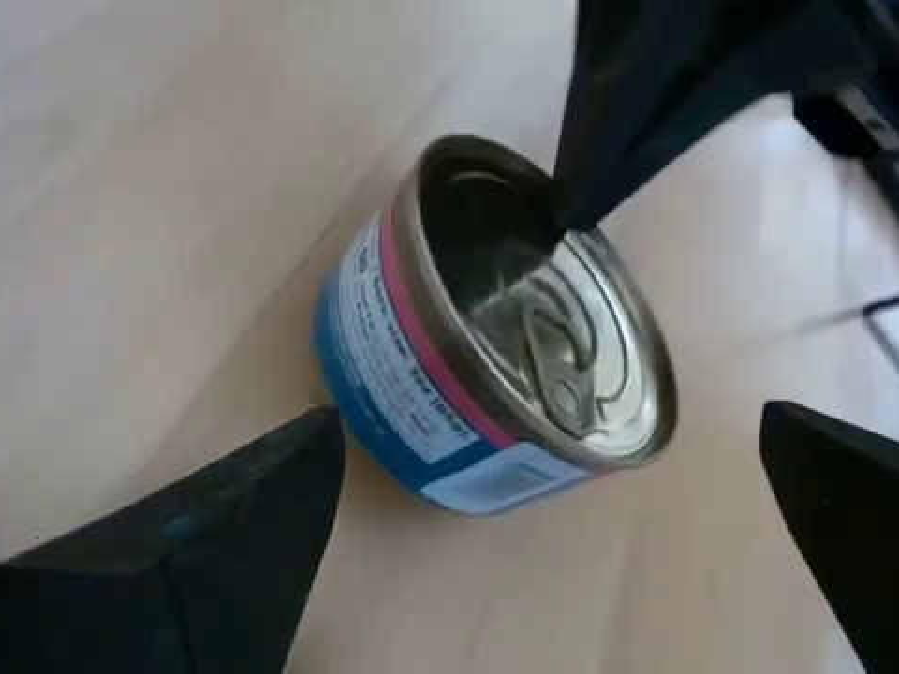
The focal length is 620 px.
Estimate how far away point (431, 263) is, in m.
0.12
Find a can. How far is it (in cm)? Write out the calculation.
Position in the image: (491, 347)
Opposite edges: (371, 221), (606, 473)
Span in pixels = sqrt((606 - 371)^2 + (473 - 221)^2) = 345 px
True span: about 7.7 cm
Distance from the camera = focal length * true span / span in pixels = 620 * 7.7 / 345 = 13.8 cm
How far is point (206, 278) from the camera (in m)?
0.15
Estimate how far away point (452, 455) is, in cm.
13.4
